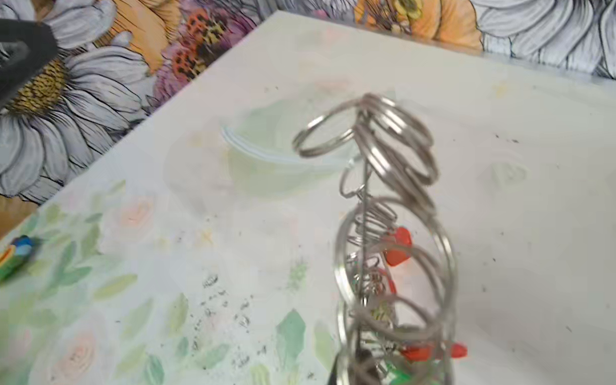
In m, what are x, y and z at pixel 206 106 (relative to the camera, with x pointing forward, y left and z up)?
(0.625, 0.174, 0.143)

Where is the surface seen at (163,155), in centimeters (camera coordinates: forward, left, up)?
(58.6, 22.9, 5.8)

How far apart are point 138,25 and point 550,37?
2.228ft

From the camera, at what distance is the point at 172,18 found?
0.68 metres

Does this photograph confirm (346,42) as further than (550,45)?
Yes

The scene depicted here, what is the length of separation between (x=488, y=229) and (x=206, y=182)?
0.38m

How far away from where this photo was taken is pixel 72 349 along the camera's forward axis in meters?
0.43

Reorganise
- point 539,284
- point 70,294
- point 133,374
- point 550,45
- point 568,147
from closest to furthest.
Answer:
point 539,284 → point 568,147 → point 133,374 → point 550,45 → point 70,294

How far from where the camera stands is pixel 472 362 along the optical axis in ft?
0.91

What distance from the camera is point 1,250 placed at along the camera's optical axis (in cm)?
58.1

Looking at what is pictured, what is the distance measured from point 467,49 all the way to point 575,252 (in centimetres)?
34.7

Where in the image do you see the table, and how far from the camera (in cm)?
(612, 275), 27.0 cm

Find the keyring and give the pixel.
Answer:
(387,223)

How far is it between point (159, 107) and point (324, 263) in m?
0.47

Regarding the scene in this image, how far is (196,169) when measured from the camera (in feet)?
1.77

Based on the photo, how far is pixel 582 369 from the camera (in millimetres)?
247

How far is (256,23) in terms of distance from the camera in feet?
2.61

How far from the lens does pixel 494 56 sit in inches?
18.80

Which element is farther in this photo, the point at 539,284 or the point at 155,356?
the point at 155,356
